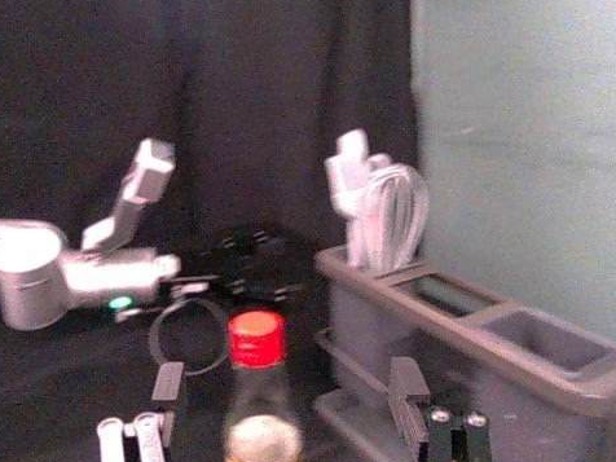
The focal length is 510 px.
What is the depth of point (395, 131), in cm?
105.4
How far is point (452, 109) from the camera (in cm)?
98.9
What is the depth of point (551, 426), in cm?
27.1
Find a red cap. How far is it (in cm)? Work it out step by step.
Location: (258, 330)
Opposite edges: (256, 311), (256, 366)
Size in pixels = 366 - 311 = 55 px
Real size: about 3.3 cm
Depth = focal length * real size / size in pixels = 510 * 3.3 / 55 = 30.6 cm
